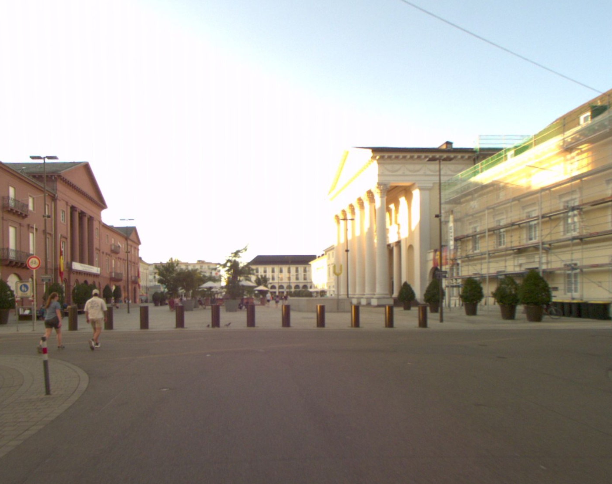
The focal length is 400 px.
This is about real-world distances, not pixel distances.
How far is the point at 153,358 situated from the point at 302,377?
4.31 metres

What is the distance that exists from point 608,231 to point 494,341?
1902cm

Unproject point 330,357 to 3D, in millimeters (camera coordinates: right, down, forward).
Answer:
(555, 3078, 10408)

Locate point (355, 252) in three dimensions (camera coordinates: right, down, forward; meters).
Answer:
(6.78, 1.83, 62.53)

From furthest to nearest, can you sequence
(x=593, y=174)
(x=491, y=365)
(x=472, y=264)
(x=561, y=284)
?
(x=472, y=264) → (x=561, y=284) → (x=593, y=174) → (x=491, y=365)

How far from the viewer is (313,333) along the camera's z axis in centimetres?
1598

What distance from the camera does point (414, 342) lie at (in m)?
14.2

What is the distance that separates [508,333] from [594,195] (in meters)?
17.3

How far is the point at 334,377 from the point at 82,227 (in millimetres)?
62212

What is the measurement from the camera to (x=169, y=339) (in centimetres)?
1308

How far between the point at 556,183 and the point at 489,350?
25.1 m

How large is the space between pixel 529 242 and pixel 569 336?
20596mm

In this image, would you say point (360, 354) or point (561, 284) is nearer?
point (360, 354)

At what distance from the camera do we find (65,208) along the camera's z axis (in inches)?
1889

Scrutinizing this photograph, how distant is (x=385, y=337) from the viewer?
15.0 metres

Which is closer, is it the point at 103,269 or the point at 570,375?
the point at 570,375

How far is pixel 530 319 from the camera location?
2487cm

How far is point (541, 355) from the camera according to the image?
1177 centimetres

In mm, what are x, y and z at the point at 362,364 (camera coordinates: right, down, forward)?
(1288, 2990, 9606)

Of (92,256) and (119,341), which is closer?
(119,341)

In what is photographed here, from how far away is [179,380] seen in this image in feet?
23.8

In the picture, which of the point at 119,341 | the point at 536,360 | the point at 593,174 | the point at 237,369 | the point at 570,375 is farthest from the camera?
the point at 593,174

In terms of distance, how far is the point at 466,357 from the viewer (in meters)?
11.2
